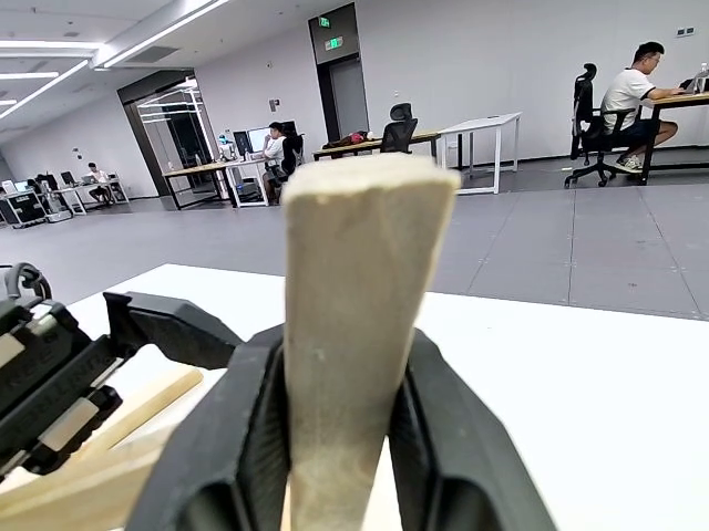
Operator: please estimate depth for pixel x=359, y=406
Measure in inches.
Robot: 2.8 in.
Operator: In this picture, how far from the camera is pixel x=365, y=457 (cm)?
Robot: 7.8 cm.
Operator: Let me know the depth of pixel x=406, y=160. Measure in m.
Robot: 0.061 m.
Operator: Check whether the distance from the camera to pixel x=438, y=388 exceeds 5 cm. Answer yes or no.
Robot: Yes.
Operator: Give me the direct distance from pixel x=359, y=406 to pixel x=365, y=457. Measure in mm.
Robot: 16 mm.
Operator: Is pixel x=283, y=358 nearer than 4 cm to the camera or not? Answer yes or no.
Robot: No.
